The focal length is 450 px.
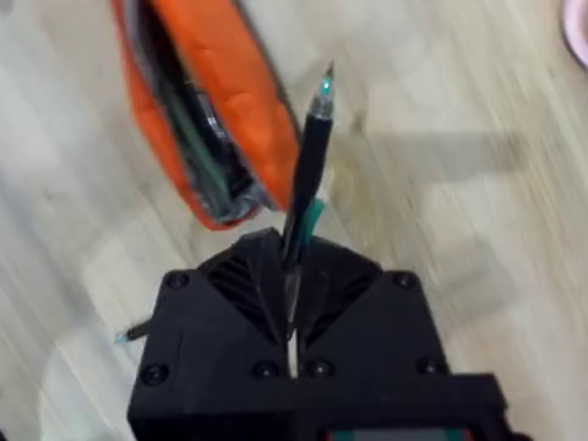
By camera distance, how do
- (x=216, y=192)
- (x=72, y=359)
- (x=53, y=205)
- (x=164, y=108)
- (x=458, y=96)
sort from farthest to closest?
(x=72, y=359)
(x=53, y=205)
(x=458, y=96)
(x=216, y=192)
(x=164, y=108)

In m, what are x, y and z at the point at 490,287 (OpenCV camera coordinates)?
(0.163, 0.056, 0.376)

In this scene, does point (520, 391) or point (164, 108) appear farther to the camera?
point (520, 391)

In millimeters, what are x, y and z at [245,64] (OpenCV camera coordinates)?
(-30, -98, 278)

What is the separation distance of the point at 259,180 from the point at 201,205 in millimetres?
44

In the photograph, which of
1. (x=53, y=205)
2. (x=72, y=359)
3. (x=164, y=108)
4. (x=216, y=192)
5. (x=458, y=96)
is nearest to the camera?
(x=164, y=108)

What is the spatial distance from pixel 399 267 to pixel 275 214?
11.3 centimetres

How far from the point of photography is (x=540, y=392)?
0.394 meters

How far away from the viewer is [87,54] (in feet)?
1.156

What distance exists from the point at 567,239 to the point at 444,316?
116 millimetres

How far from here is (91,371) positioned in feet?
1.344

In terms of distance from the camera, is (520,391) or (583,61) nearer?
(583,61)

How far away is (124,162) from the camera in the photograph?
1.210 ft

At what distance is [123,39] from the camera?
259 mm

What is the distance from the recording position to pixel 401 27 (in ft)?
1.106

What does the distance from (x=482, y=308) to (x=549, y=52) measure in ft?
0.681

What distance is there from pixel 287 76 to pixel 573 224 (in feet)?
0.846

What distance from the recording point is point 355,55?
34.3 cm

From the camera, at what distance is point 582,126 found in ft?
1.135

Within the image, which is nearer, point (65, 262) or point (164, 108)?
point (164, 108)

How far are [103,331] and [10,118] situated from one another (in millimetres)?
198

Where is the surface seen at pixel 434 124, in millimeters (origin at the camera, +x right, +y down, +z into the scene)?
(110, -75, 351)

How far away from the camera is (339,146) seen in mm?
357
